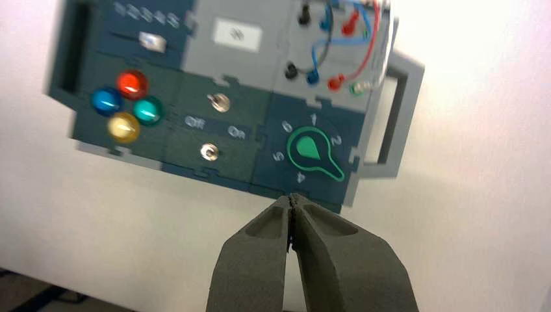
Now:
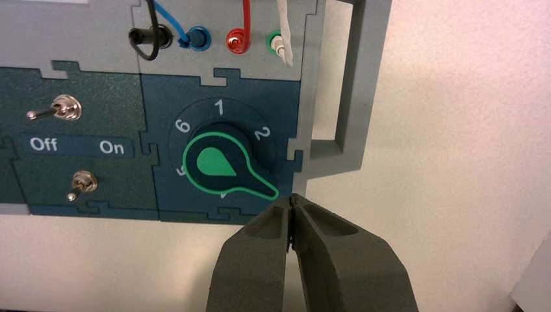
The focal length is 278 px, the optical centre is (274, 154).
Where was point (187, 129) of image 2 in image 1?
[289, 129]
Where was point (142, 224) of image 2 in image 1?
[203, 219]
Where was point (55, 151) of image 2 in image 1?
[200, 128]
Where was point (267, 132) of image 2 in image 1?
[339, 140]
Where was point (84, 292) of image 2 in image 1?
[126, 277]
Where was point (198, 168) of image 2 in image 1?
[297, 149]
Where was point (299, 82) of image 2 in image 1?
[364, 114]
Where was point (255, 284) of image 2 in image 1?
on the gripper
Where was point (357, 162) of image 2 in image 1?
[394, 173]
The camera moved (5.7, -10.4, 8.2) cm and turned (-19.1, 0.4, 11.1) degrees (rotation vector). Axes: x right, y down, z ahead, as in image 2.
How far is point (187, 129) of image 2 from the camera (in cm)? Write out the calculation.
In image 1: (289, 129)
Lens distortion: small
With the camera's turn undone = (289, 129) rotated by (19.1, -0.4, -11.1) degrees = (273, 27)
Shift in y = 27 - 129 = -102 px
Pixels from centre = 27 - 154 = -127 px
Depth = (focal length * move down - pixels from centre * move ahead) / shift = (278 * (-10.4) - (-127) * 8.2) / (-102) = (-2891.2 - (-1041.4)) / (-102) = -1849.8 / (-102) = 18.1 cm
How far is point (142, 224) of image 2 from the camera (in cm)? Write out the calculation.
In image 1: (203, 219)
Lens distortion: small
With the camera's turn undone = (203, 219) rotated by (19.1, -0.4, -11.1) degrees = (208, 138)
Shift in y = 138 - 224 = -86 px
Pixels from centre = 138 - 154 = -16 px
Depth = (focal length * move down - pixels from centre * move ahead) / shift = (278 * (-10.4) - (-16) * 8.2) / (-86) = (-2891.2 - (-131.2)) / (-86) = -2760 / (-86) = 32.1 cm
